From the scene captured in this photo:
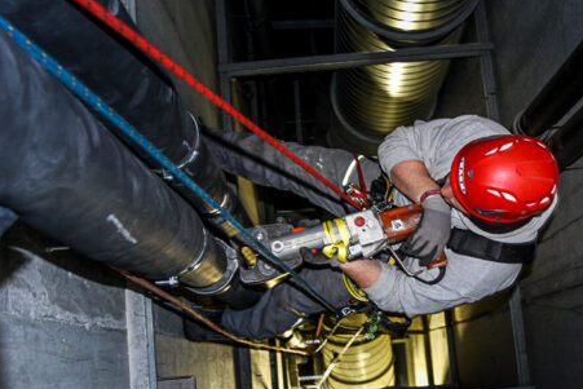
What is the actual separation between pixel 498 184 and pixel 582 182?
50.8 inches

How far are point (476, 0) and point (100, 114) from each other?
3.60 meters

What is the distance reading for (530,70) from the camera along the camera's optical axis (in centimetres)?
367

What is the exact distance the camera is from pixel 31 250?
57.2 inches

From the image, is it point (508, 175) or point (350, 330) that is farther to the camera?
point (350, 330)

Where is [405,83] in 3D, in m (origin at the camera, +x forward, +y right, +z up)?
(4.60, 0.98, 0.95)

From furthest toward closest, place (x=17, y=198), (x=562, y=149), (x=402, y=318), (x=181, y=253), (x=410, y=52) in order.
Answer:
(x=410, y=52), (x=402, y=318), (x=562, y=149), (x=181, y=253), (x=17, y=198)

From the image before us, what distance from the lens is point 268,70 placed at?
443cm

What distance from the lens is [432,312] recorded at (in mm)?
2496

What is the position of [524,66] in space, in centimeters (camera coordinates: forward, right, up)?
(378, 166, 91)

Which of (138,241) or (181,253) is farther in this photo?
(181,253)

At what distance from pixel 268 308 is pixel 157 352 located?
878mm

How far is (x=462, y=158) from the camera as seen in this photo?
214cm

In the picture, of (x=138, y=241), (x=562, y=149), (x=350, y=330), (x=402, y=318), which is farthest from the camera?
(x=350, y=330)

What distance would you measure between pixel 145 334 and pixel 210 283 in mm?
317

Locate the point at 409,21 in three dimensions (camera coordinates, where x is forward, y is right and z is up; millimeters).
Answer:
(3890, 851, 1244)

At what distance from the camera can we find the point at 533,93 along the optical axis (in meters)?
3.63

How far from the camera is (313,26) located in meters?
7.17

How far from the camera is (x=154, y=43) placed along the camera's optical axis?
8.44ft

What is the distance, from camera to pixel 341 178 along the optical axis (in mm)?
2857

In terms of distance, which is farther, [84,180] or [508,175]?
[508,175]

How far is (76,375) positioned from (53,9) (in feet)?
3.34

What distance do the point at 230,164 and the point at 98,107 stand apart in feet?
6.22
